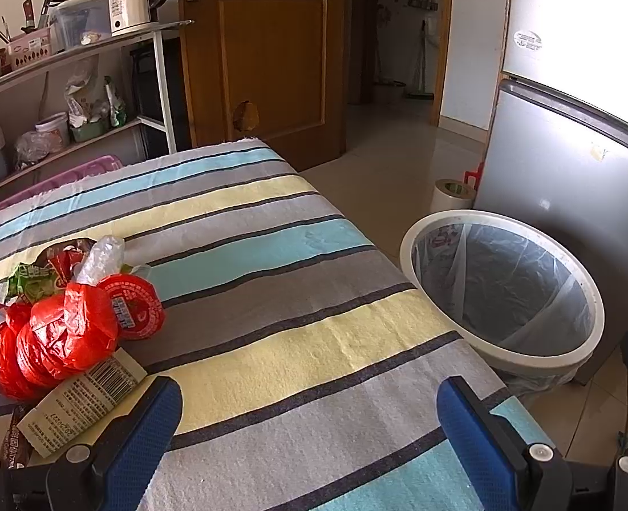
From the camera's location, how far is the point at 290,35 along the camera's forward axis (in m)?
1.209

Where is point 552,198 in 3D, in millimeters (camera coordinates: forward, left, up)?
(586, -483, 125)

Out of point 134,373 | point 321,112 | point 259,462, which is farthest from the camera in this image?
point 321,112

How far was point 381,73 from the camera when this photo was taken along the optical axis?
2.974m

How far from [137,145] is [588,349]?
1476 millimetres

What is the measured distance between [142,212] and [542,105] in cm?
69.2

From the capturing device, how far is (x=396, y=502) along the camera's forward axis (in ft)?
0.415

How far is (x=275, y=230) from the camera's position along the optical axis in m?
0.297

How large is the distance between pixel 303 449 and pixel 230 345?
80 mm

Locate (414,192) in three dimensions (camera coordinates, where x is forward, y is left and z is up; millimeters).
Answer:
(1509, -450, 287)

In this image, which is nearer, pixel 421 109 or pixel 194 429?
pixel 194 429

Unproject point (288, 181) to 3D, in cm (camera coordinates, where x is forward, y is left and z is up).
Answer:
(37.7, 2.7, 8.1)

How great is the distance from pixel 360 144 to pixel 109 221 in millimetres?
1811

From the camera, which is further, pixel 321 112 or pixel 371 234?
pixel 321 112

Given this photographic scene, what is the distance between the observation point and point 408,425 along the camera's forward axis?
16.0 cm

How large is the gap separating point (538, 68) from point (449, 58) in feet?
6.549

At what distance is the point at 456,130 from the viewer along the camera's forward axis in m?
2.350

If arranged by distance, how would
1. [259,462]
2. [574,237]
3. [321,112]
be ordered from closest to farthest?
[259,462] < [574,237] < [321,112]

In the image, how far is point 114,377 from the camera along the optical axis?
0.535 feet

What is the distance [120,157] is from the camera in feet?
3.904

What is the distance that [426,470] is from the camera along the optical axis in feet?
0.454

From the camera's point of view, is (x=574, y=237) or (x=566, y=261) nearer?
(x=566, y=261)

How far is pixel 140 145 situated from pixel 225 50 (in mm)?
508
